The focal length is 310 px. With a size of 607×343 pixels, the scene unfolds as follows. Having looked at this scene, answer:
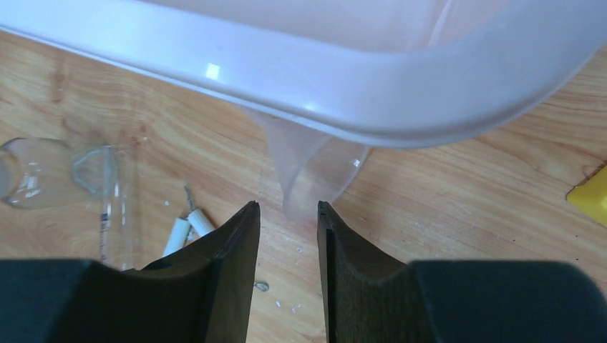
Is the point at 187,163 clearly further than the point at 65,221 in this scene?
No

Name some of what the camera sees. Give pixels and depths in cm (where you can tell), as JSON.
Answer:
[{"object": "pink bin", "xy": [343, 86], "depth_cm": 4.7}, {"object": "clear funnel", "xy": [315, 168]}]

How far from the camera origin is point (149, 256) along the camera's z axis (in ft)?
0.752

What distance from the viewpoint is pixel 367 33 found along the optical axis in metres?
0.181

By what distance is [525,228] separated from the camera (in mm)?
165

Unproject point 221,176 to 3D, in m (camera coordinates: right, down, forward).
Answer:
(-0.054, 0.004, 0.212)

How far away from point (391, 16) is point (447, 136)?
0.519 ft

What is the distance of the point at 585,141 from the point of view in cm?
15.7

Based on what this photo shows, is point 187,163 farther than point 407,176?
Yes

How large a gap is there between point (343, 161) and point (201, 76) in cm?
14.3

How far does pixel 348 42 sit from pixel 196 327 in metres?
0.171

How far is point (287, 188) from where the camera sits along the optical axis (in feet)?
0.652

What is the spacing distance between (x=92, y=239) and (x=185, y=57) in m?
0.251

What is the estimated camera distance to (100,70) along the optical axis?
237 millimetres

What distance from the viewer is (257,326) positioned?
8.15 inches

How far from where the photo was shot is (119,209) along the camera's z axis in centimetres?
23.5

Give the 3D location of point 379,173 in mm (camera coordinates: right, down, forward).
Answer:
(47, 2, 184)
